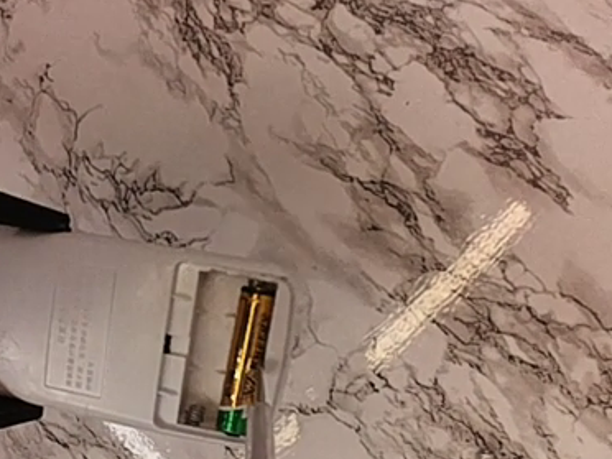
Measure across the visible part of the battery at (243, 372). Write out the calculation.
Real span ≈ 4.5 cm
Edge pixels: (231, 435), (261, 282)
Span in the image = √((261 − 231)² + (435 − 282)²) = 156 px
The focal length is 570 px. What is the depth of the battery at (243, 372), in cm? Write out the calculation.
Depth = focal length × real span ÷ span in the image = 570 × 4.5 ÷ 156 = 16.4 cm
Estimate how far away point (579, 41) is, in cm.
28.5
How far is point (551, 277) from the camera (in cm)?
28.0
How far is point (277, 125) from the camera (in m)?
0.314
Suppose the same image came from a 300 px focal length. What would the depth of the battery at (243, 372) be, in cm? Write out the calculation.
Depth = focal length × real span ÷ span in the image = 300 × 4.5 ÷ 156 = 8.7 cm
